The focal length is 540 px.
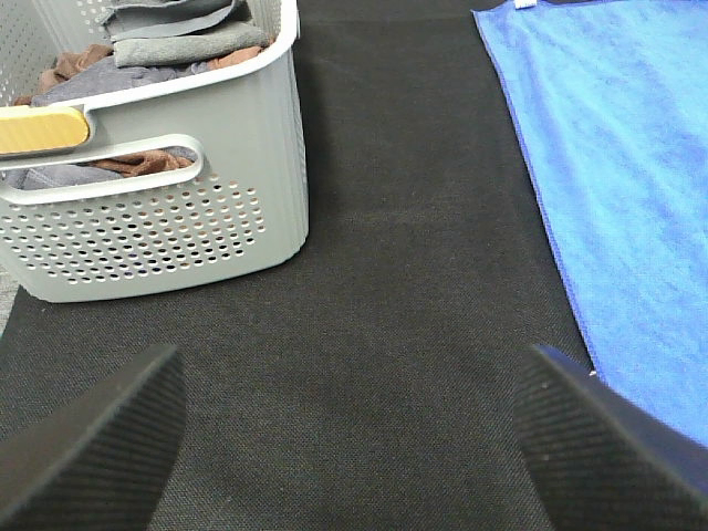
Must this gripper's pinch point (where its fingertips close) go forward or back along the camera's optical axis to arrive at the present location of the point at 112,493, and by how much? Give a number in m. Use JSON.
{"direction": "back", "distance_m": 0.033}

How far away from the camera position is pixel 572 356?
38.7 cm

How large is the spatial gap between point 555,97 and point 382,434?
0.399 meters

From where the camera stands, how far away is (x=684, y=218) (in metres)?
0.461

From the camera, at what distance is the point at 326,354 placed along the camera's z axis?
1.306ft

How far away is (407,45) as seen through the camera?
0.654 metres

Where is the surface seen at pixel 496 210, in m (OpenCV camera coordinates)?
(0.126, -0.027, 0.479)

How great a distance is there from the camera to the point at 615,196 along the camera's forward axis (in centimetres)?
48.1

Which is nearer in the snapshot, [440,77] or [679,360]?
[679,360]

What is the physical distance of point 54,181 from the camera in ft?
1.428

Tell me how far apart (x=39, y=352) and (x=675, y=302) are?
476 mm

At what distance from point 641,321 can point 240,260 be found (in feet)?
0.988

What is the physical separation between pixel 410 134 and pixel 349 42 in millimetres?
186

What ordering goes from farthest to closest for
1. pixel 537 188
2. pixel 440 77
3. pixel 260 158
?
pixel 440 77 > pixel 537 188 > pixel 260 158

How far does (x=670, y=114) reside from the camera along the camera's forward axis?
54.7 centimetres

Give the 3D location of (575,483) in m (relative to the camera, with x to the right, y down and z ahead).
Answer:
(0.039, 0.042, 0.096)

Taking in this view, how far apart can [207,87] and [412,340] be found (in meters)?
0.225

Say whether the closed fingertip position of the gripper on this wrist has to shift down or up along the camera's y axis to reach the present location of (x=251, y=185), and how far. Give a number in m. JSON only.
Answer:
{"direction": "up", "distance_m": 0.069}

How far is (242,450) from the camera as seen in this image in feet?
1.174

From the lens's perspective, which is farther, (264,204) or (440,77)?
(440,77)

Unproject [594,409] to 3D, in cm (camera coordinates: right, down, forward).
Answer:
(4.0, 2.8, 9.1)

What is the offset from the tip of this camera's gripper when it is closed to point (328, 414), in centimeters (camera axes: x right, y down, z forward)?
(-1.6, 8.5, 24.9)

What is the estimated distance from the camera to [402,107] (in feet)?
1.901

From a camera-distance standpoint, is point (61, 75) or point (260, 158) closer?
point (260, 158)

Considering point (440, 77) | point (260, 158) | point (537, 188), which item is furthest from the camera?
point (440, 77)

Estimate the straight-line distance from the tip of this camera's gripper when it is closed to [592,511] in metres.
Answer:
0.051

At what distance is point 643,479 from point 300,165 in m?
0.353
